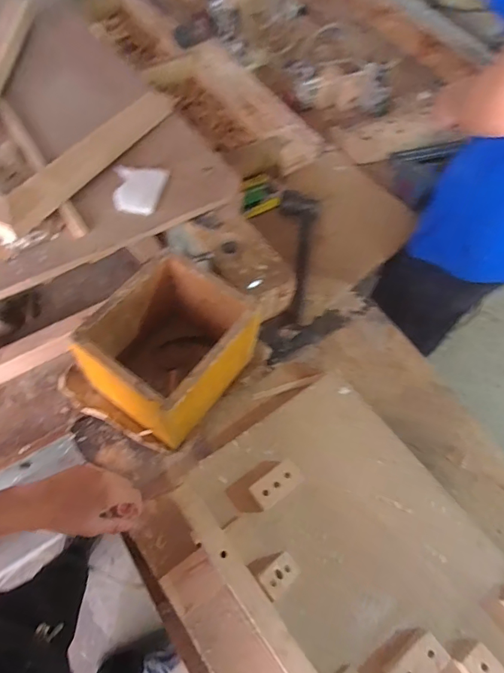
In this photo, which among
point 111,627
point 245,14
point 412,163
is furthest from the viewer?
point 245,14

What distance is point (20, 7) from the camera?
1060 millimetres

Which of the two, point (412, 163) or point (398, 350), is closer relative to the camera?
point (398, 350)

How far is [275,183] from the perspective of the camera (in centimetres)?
101.1

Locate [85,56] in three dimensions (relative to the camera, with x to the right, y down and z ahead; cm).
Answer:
(-38.9, -64.3, 100.2)

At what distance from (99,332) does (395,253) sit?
64.7 centimetres

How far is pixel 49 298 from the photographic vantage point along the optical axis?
0.789m

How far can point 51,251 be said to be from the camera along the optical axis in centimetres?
67.7

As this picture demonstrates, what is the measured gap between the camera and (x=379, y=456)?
0.656 m

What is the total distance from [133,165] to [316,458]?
0.639 meters

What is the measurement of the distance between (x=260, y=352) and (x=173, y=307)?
186 mm

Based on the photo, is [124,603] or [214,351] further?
[124,603]

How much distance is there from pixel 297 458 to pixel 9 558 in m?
1.029

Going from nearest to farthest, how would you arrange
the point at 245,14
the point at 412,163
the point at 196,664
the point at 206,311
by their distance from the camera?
the point at 196,664
the point at 206,311
the point at 412,163
the point at 245,14

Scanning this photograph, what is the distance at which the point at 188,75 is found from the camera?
1.170 m

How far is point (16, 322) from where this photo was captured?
751 mm

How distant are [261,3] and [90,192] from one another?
1.102m

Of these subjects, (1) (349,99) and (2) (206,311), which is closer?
(2) (206,311)

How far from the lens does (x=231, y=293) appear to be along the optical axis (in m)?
0.619

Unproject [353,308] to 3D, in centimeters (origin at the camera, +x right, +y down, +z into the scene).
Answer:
(19.6, -4.9, 84.0)

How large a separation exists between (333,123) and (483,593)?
107.5cm

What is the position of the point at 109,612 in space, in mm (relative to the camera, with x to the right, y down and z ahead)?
(-435, 847, 1194)

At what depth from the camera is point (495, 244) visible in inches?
29.80
